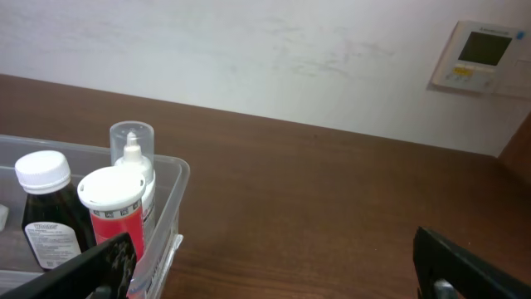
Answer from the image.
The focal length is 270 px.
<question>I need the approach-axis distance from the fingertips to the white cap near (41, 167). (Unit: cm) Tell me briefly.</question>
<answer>It's 9.3 centimetres.</answer>
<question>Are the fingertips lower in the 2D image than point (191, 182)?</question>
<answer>Yes.</answer>
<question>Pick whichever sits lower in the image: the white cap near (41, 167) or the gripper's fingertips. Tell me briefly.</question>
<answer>In the image, the gripper's fingertips appear lower than the white cap near (41, 167).</answer>
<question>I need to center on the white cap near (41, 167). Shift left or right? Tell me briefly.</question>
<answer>Left.</answer>
